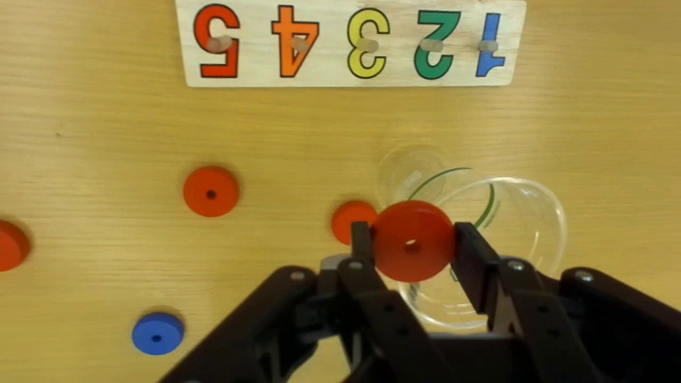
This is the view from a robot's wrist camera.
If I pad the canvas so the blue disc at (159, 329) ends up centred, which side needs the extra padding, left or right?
left
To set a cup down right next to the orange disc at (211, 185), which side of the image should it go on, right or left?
left
